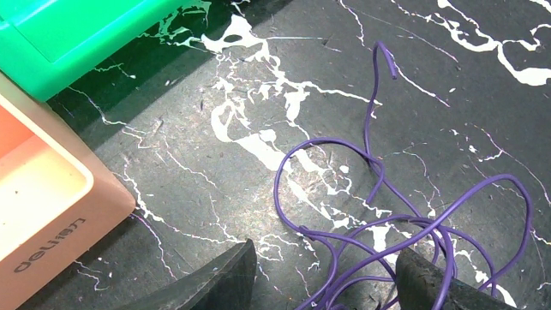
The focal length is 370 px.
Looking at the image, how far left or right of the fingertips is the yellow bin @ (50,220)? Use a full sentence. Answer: The lateral shift required before the jaws line up with the yellow bin @ (50,220) is 9.9 centimeters left.
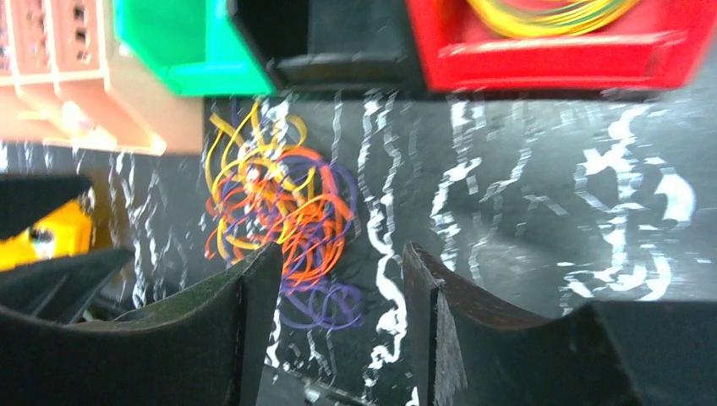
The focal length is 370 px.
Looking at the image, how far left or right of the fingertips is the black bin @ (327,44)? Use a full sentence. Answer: The lateral shift required before the jaws line up with the black bin @ (327,44) is 1.4 centimeters left.
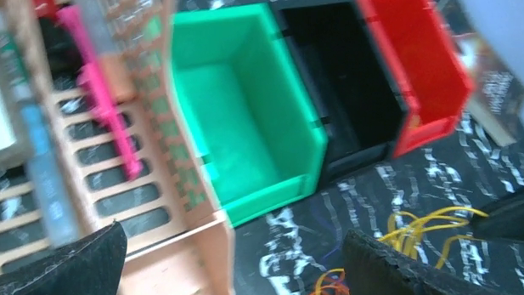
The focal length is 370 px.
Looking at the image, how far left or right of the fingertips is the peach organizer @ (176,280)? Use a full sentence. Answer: The lateral shift required before the jaws line up with the peach organizer @ (176,280) is 5.0 centimeters left.
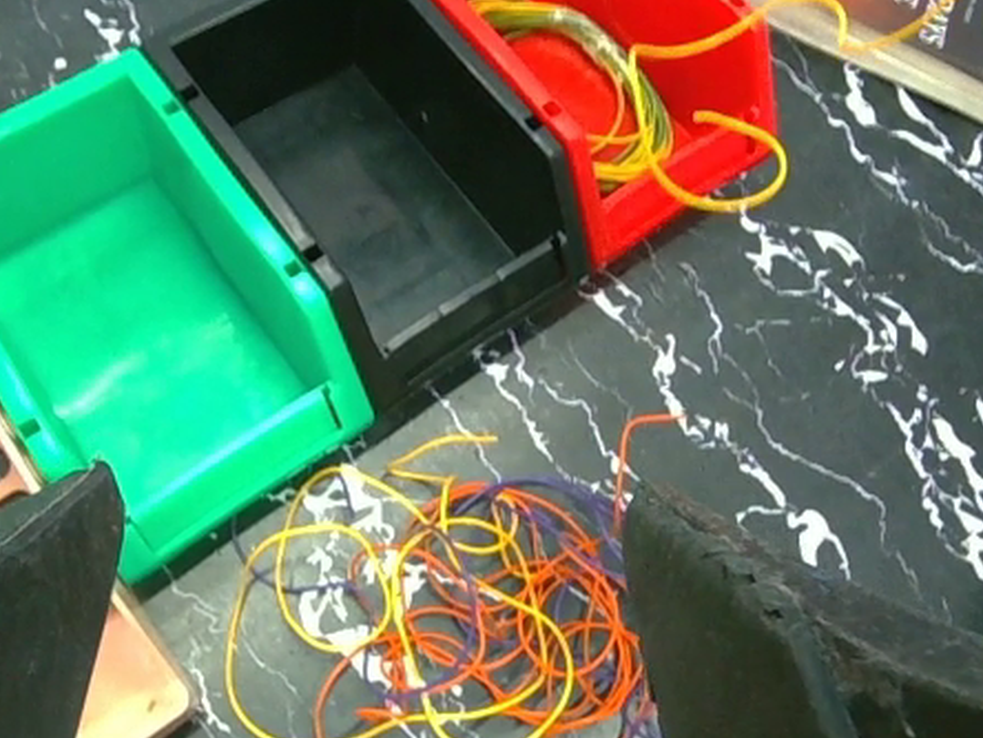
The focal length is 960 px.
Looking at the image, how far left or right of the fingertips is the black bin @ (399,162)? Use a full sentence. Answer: The lateral shift required before the jaws line up with the black bin @ (399,162) is 1.2 centimeters right.
